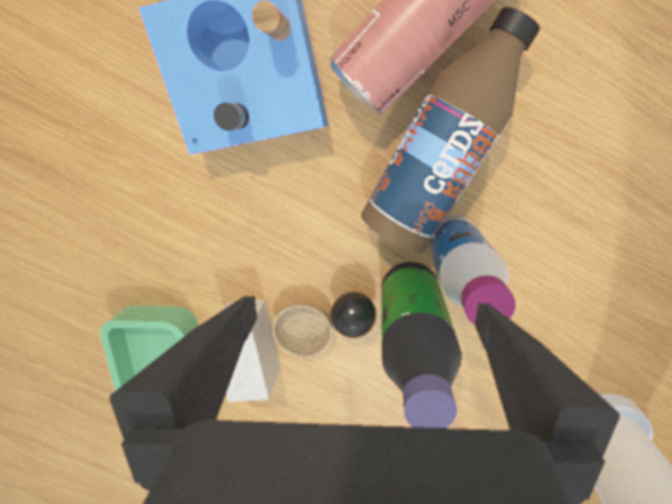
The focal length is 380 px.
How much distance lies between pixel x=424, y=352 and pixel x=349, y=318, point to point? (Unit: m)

0.11

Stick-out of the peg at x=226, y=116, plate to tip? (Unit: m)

0.02

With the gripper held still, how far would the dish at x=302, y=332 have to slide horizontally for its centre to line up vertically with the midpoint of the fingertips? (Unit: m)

0.13

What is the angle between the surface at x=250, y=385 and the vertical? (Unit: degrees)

90

